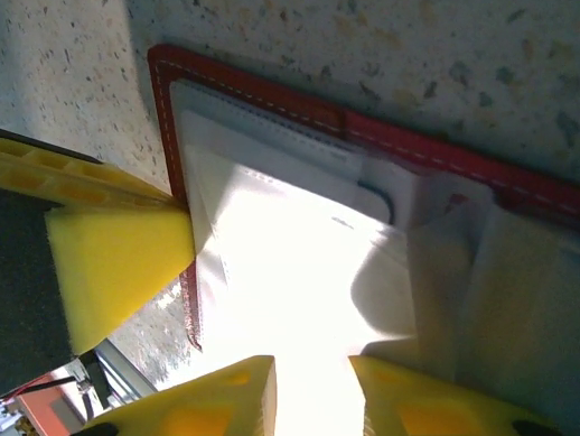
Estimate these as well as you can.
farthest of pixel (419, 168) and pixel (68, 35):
Pixel (68, 35).
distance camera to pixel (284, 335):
11.4 cm.
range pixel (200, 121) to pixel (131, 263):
3.7 cm.
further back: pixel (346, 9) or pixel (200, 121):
Pixel (200, 121).
